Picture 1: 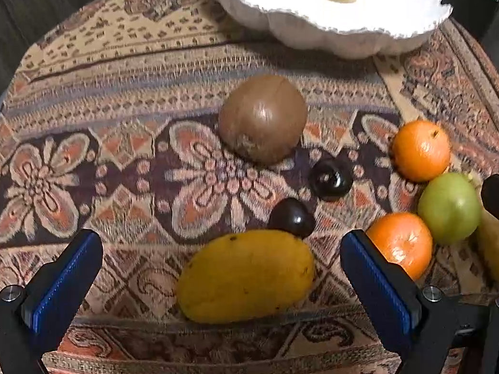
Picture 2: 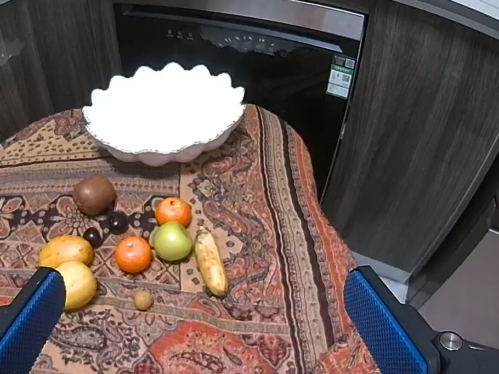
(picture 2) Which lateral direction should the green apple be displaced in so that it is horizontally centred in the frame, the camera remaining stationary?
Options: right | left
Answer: right
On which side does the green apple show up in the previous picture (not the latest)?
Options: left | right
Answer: right
